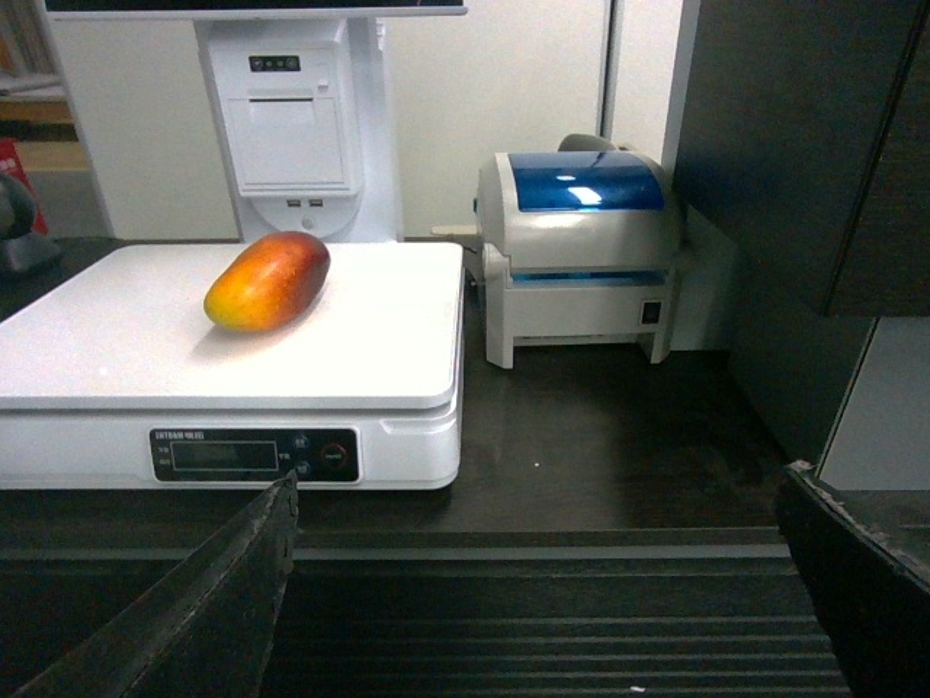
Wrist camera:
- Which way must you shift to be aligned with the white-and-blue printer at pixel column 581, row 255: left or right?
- Right, as far as I can tell.
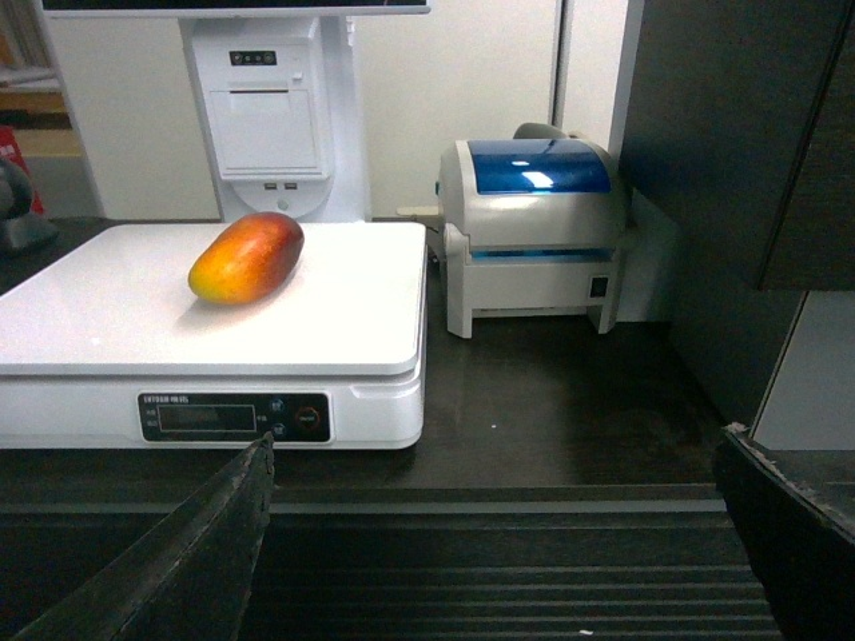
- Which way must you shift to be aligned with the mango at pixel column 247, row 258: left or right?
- Left, as far as I can tell.
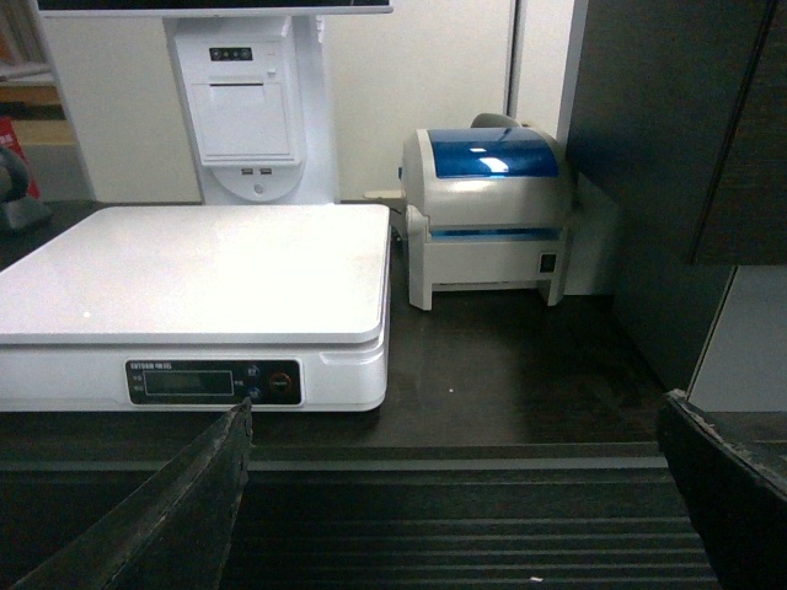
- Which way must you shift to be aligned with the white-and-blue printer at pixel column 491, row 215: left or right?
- Right, as far as I can tell.
